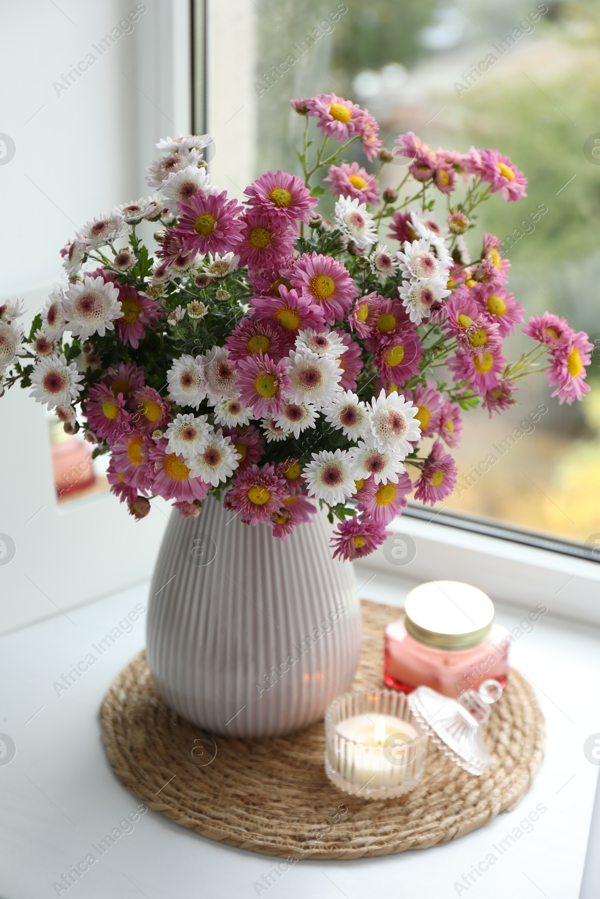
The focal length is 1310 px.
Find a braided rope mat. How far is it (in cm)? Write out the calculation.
Location: (296, 777)
Endpoints: (113, 762), (530, 784)
Size in the image = sqrt((530 - 113)**2 + (784 - 762)**2) = 418 px
True size ~ 33.0 cm
Depth = focal length * true size / size in the image = 1310 * 33.0 / 418 = 103.4 cm
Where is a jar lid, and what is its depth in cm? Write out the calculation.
Location: (448, 615)
Endpoints: (404, 610), (493, 619)
Size in the image = sqrt((493 - 404)**2 + (619 - 610)**2) = 89 px
True size ~ 7.7 cm
Depth = focal length * true size / size in the image = 1310 * 7.7 / 89 = 113.3 cm
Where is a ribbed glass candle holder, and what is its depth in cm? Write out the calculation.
Location: (374, 744)
Endpoints: (350, 693), (397, 795)
Size in the image = sqrt((397 - 350)**2 + (795 - 693)**2) = 112 px
True size ~ 8.7 cm
Depth = focal length * true size / size in the image = 1310 * 8.7 / 112 = 101.8 cm
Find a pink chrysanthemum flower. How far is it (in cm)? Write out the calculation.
Location: (289, 310)
Endpoints: (250, 301), (324, 318)
Size in the image = sqrt((324 - 250)**2 + (318 - 301)**2) = 76 px
True size ~ 5.0 cm
Depth = focal length * true size / size in the image = 1310 * 5.0 / 76 = 86.2 cm
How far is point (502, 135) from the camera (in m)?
1.47
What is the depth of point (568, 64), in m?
1.41
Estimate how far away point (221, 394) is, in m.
0.88
